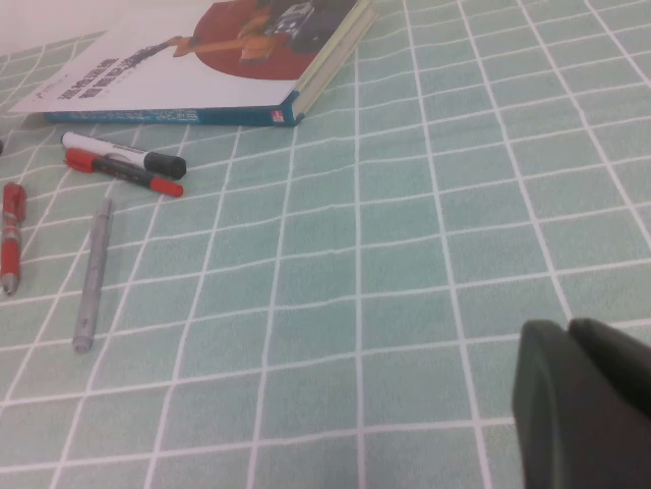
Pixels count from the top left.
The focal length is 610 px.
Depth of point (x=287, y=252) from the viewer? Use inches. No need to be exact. 14 in.
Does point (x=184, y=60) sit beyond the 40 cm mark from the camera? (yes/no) Yes.
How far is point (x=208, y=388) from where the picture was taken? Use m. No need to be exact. 0.30 m.
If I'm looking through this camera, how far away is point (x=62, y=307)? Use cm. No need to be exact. 37 cm.
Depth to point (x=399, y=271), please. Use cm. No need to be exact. 33 cm.
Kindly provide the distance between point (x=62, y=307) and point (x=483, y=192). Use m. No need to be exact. 0.26 m.
